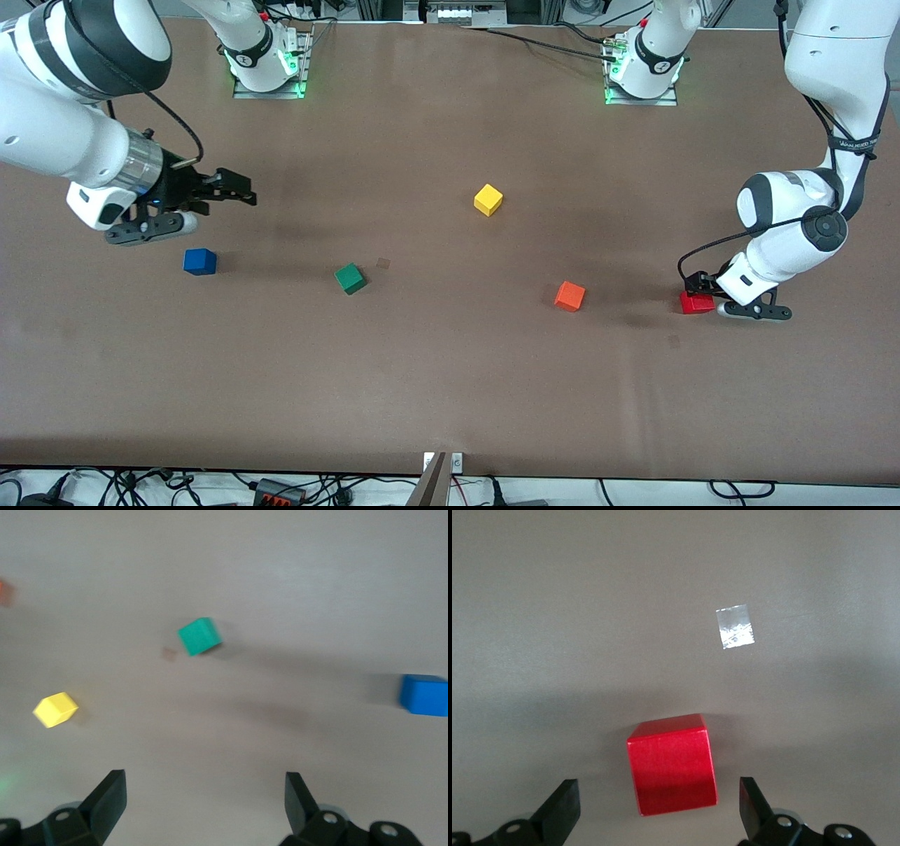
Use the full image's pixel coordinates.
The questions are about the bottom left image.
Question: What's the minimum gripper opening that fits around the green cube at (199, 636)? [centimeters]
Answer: Probably around 6.5 cm.

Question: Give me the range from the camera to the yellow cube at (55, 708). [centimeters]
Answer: 56.7 cm from the camera.

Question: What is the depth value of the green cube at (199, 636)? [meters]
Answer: Its depth is about 0.439 m.

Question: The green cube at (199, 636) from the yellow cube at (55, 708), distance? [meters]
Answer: Best guess: 0.365 m.

